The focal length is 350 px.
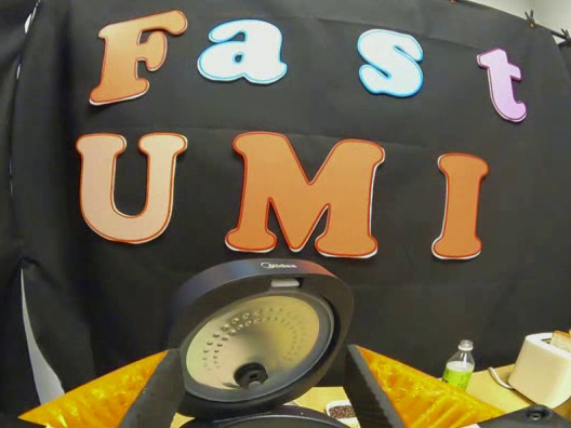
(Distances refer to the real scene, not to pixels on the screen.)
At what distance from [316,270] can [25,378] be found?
103.7 cm

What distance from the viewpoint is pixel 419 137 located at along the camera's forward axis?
82.3 centimetres

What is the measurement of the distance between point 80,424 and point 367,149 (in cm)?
82.0

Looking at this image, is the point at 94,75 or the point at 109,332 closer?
the point at 94,75

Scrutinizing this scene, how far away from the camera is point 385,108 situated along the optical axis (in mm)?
820

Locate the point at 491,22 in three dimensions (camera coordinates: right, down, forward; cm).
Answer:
(73.4, -73.6, 85.9)

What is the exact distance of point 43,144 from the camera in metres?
0.790

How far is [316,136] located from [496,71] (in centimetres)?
65.8

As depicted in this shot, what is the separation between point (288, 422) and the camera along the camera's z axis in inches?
14.94

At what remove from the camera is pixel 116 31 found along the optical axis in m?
0.783

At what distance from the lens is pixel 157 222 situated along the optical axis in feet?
2.630

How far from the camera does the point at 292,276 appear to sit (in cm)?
32.6

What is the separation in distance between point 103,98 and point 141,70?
0.439ft

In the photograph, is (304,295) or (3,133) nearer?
(304,295)

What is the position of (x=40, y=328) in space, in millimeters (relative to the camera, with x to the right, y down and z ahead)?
(-726, 400, 797)

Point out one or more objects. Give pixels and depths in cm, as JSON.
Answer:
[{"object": "bottle", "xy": [460, 364], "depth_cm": 57.5}]

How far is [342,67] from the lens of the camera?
820mm
